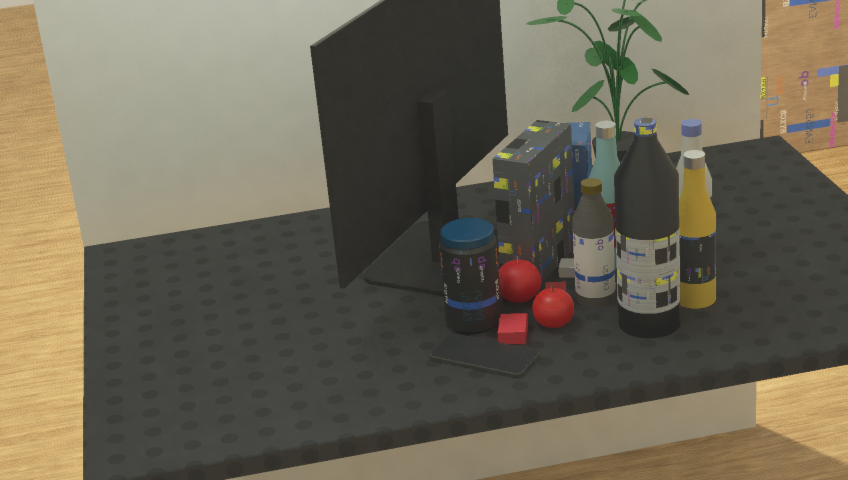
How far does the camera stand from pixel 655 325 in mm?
2120

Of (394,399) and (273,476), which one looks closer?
(394,399)

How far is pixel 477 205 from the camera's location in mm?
2577

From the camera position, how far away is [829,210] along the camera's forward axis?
8.026ft

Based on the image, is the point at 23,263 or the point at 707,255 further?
the point at 23,263

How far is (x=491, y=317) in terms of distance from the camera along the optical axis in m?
2.17

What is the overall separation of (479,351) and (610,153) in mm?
372

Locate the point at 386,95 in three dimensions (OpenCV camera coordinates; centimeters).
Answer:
(-5.4, -20.8, 217.2)

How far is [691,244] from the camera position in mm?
2151

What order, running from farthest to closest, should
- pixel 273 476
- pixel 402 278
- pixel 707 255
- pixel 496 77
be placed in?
pixel 273 476
pixel 496 77
pixel 402 278
pixel 707 255

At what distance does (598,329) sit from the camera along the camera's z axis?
7.102ft

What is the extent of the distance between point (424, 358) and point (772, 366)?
1.574 feet

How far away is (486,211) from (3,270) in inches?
79.59

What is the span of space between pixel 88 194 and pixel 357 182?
0.72 m

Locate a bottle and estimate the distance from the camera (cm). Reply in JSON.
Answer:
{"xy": [696, 236], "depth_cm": 214.4}

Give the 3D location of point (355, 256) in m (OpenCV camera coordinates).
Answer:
(-0.098, 0.023, 2.150)

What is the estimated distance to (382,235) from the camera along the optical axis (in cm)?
221.7

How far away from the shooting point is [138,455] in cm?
197.1
